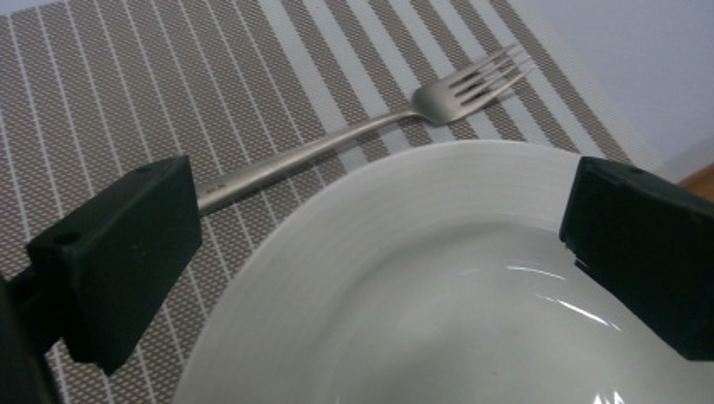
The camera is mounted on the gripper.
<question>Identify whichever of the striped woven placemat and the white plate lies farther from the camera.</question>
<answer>the striped woven placemat</answer>
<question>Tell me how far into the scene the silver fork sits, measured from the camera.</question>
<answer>roughly 18.6cm</answer>
